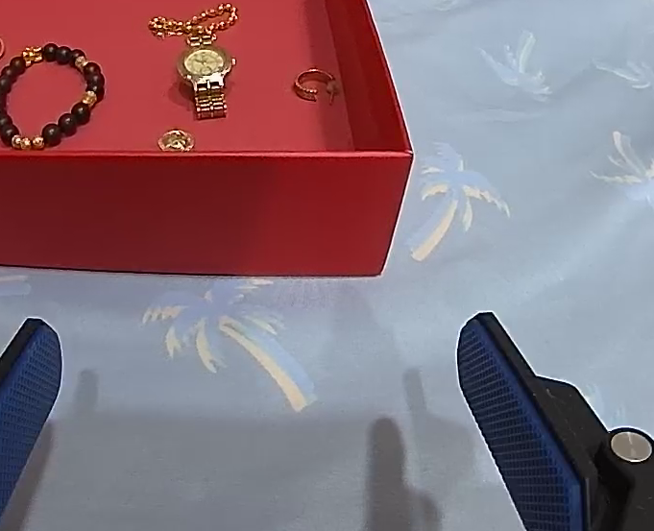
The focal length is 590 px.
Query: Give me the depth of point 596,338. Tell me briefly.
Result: About 17.7 cm from the camera.
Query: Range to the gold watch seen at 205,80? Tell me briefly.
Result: Looks like 22.3 cm.
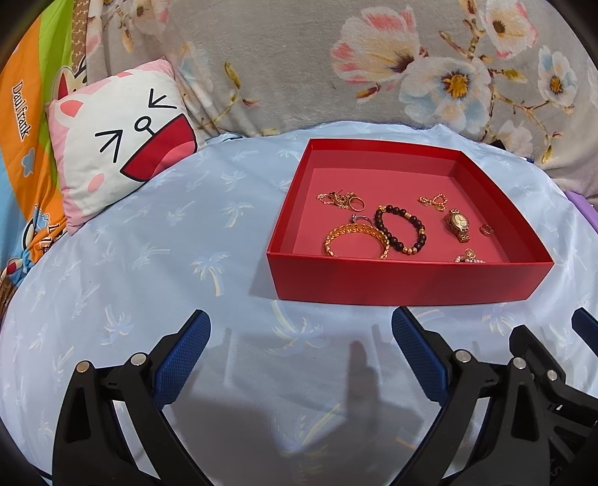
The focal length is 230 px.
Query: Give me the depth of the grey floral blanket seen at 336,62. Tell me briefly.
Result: About 34.8 cm from the camera.
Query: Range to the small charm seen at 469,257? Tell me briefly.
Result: Looks like 16.9 cm.
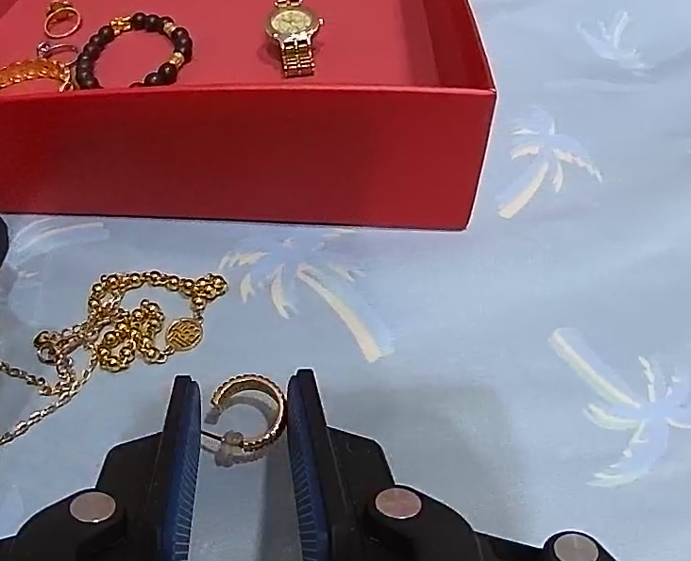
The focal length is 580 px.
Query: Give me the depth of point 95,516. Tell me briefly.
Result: About 6.9 cm from the camera.
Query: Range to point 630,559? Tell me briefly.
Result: Looks like 11.4 cm.
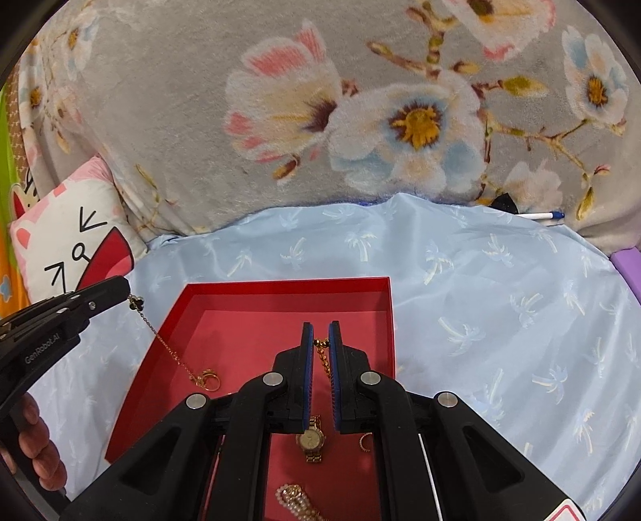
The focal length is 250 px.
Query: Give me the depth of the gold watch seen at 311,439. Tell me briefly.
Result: About 15.8 cm from the camera.
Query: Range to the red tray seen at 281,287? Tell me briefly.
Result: Looks like 25.5 cm.
